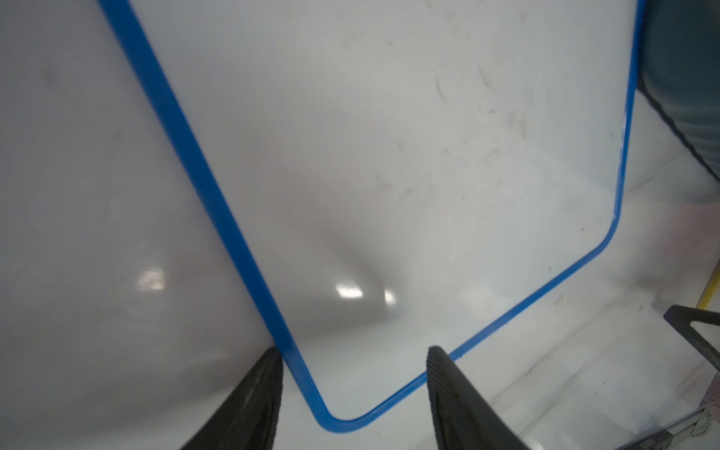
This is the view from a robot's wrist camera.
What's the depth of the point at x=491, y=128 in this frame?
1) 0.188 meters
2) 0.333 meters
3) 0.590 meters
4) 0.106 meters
4) 0.106 meters

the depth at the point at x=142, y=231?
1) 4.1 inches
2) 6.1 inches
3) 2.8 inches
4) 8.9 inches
3) 2.8 inches

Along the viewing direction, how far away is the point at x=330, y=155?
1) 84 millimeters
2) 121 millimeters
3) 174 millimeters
1) 84 millimeters

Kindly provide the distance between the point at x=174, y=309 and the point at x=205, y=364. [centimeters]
2.3 centimeters.

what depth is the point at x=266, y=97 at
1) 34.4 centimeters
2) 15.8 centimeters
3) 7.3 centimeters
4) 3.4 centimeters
3) 7.3 centimeters

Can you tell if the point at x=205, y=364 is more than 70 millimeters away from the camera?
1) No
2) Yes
2) Yes

